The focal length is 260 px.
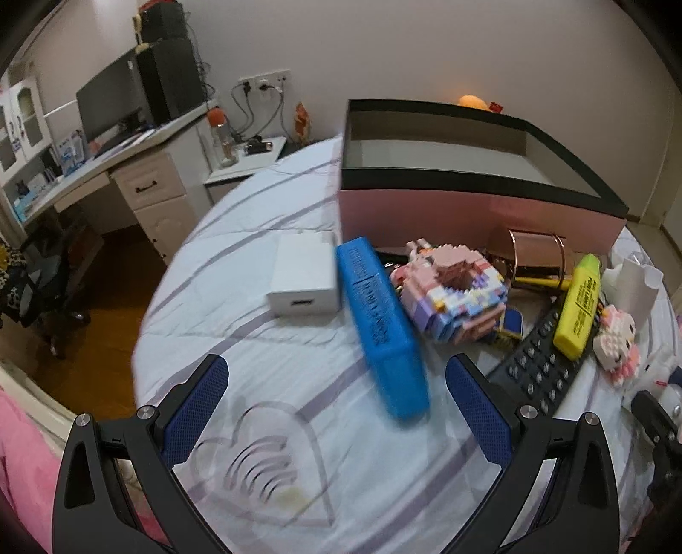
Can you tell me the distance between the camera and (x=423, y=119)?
297 millimetres

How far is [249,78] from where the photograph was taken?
2.970 ft

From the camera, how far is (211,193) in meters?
0.97

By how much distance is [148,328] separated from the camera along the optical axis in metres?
0.15

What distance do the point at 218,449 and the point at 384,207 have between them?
0.17 meters

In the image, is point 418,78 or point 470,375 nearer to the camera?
point 470,375

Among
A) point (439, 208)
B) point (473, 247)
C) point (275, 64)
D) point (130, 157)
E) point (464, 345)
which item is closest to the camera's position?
point (464, 345)

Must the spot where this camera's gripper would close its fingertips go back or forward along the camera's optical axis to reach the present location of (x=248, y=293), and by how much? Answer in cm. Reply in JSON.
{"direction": "forward", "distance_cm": 3.4}

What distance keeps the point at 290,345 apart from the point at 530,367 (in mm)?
130

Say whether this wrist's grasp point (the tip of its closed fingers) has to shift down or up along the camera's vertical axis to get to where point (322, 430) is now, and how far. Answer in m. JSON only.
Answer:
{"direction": "down", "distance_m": 0.034}

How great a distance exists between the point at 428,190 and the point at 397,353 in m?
0.10

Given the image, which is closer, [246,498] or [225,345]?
[246,498]

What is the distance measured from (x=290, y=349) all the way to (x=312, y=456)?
2.30 inches

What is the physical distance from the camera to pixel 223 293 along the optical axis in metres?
0.17

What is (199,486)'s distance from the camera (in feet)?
0.28

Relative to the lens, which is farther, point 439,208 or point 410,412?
point 439,208

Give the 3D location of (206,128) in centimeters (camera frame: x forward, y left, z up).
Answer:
(87.1, 53.4, 63.8)

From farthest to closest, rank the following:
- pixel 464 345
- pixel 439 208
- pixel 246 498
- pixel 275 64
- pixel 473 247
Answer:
pixel 275 64, pixel 473 247, pixel 439 208, pixel 464 345, pixel 246 498

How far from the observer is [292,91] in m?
0.98

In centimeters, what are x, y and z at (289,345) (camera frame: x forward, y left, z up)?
(13.8, 2.5, -3.5)

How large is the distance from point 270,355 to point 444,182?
0.14 m

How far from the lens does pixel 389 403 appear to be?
0.11m

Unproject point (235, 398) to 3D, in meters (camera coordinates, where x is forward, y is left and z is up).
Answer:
(0.118, 0.050, -0.060)

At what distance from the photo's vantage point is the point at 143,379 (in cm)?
12.6

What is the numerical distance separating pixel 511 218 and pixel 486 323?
3.78 inches

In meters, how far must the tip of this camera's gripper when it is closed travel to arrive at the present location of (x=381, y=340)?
0.03

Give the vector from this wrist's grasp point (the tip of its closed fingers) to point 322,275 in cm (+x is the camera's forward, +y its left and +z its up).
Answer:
(1.4, 0.6, 3.8)
